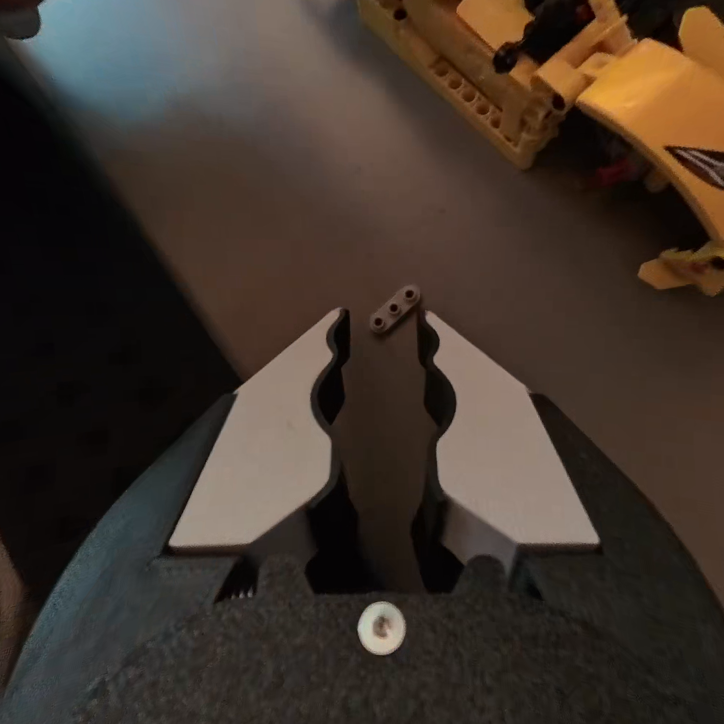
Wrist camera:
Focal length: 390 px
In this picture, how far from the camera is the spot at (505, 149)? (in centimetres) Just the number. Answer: 14.8
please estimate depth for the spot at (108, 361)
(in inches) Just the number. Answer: 6.3
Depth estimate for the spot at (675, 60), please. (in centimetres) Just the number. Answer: 9.6
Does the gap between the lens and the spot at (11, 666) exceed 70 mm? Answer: Yes
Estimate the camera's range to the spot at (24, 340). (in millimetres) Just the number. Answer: 166
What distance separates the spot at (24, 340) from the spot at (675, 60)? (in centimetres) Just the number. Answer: 23.5
